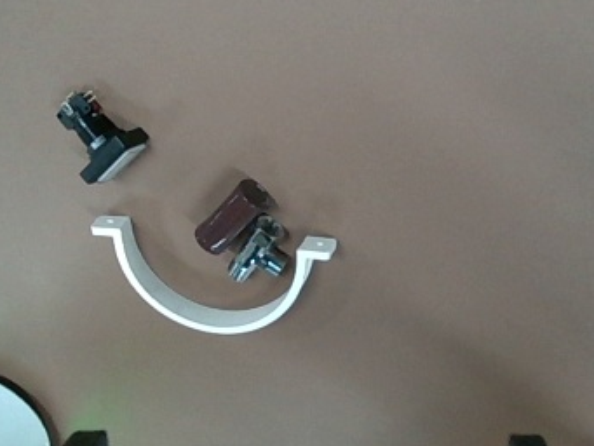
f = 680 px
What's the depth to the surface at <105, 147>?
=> 0.515 metres
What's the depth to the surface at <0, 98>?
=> 0.546 metres
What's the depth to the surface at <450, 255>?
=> 0.516 metres
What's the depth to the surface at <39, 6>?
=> 0.503 metres
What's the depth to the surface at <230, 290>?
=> 0.579 metres
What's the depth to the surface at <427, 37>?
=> 0.446 metres
